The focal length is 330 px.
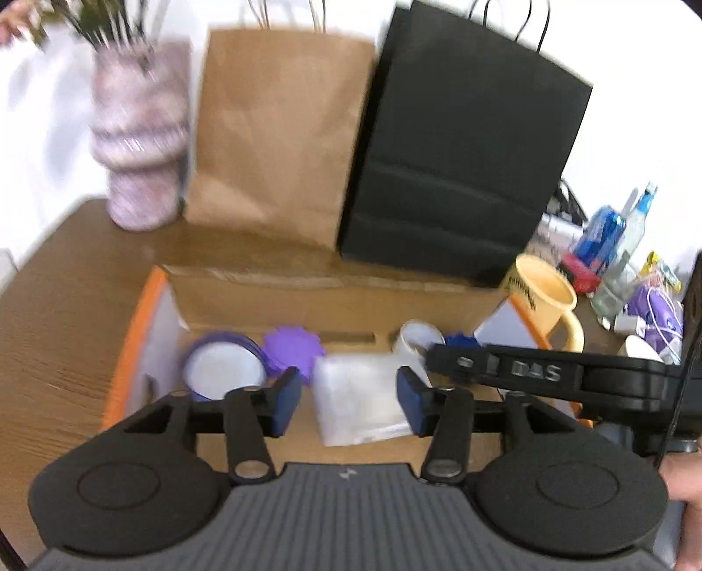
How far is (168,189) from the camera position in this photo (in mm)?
367

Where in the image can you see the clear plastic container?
(362,400)

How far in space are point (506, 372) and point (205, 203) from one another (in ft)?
1.316

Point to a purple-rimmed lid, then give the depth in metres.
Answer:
(223, 371), 0.242 metres

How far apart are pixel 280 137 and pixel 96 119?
23.2 centimetres

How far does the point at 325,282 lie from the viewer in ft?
0.878

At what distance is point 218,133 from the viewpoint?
1.147 ft

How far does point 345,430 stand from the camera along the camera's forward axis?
0.212m

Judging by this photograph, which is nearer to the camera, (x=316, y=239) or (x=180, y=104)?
(x=180, y=104)

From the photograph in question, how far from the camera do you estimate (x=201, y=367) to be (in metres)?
0.239

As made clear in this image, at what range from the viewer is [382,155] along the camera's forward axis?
0.335m

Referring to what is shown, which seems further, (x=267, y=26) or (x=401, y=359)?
(x=267, y=26)

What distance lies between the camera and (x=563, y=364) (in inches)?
4.12

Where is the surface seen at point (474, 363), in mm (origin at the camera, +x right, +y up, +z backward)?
(58, -33, -142)

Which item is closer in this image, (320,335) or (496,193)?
(320,335)

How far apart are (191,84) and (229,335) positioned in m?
0.329

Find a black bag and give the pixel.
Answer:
(465, 145)

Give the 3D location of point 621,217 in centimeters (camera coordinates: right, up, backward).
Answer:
(54.2, 15.1, -47.2)

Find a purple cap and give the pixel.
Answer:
(291,349)

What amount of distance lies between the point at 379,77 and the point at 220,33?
20.6cm

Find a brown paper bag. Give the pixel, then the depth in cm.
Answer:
[281, 132], 34.4 cm

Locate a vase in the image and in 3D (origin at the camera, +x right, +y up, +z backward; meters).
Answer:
[140,141], at (-0.235, 0.170, -0.283)

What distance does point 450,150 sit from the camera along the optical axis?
0.331 meters
